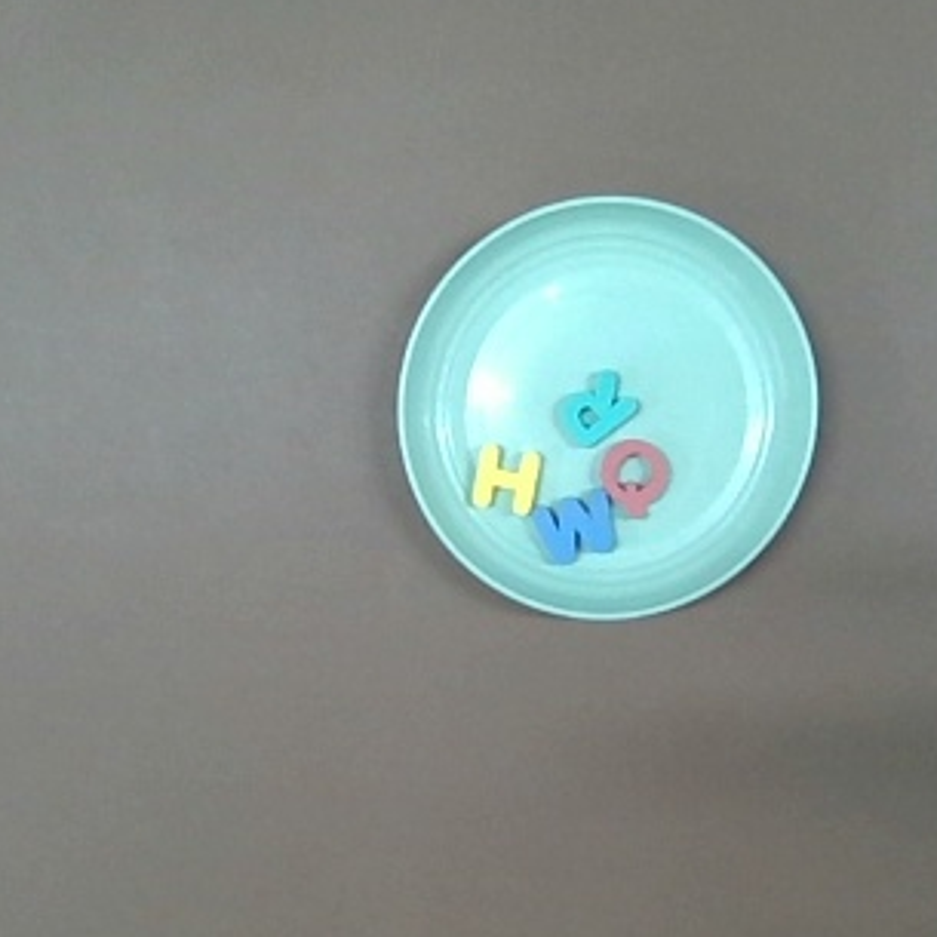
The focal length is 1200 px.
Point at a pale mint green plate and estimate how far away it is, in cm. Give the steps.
Pixel: (609, 268)
Edges: (397, 408), (818, 408)
Apparent size = 818 − 397 = 421 px
Real size ≈ 20.0 cm
Distance = focal length × real size / apparent size = 1200 × 20.0 / 421 = 57.0 cm
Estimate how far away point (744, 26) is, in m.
0.564
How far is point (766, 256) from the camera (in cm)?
57.7
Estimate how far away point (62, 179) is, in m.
0.588
